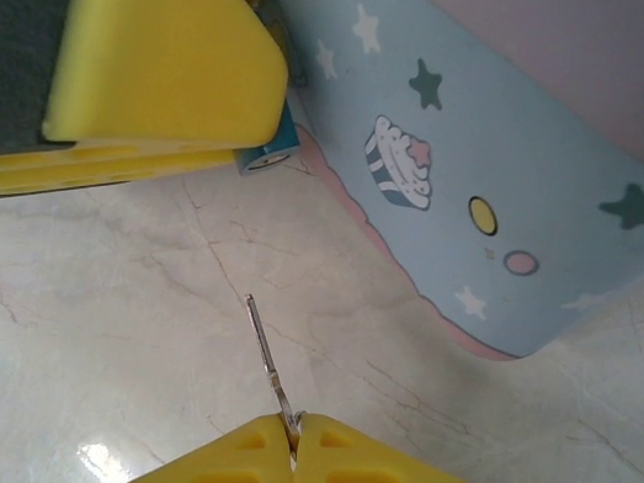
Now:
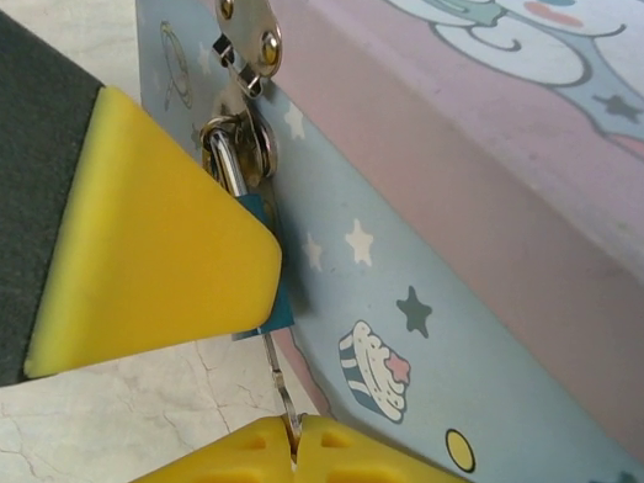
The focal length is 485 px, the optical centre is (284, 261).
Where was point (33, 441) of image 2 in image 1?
[13, 290]
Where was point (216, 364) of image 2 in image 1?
[205, 201]
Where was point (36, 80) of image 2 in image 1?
out of view
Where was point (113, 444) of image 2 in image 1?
[98, 287]
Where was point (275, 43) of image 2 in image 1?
out of view
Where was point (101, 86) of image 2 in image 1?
out of view
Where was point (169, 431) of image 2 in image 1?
[157, 271]
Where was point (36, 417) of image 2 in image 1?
[14, 266]
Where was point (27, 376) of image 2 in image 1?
moved
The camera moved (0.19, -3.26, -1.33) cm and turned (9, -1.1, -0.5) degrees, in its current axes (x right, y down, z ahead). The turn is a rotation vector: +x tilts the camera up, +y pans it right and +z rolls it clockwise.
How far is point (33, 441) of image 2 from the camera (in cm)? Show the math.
In image 1: (13, 290)
Lens distortion: small
With the camera's turn undone = (13, 290) rotated by (-9, 1.1, 0.5) degrees = (19, 365)
Parallax in y = 365 - 441 = -76 px
Pixels from centre = 365 - 261 = 104 px
Depth = (focal length * move down - pixels from centre * move ahead) / parallax = (485 * (-3.26) - 104 * (-1.33)) / (-76) = (-1581.1 - (-138.32)) / (-76) = -1442.78 / (-76) = 19.0 cm
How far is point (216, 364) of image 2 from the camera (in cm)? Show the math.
In image 1: (205, 201)
Lens distortion: small
With the camera's turn undone = (205, 201) rotated by (-9, 1.1, 0.5) degrees = (215, 277)
Parallax in y = 277 - 364 = -87 px
Pixels from centre = 277 - 261 = 16 px
Depth = (focal length * move down - pixels from centre * move ahead) / parallax = (485 * (-3.26) - 16 * (-1.33)) / (-87) = (-1581.1 - (-21.28)) / (-87) = -1559.82 / (-87) = 17.9 cm
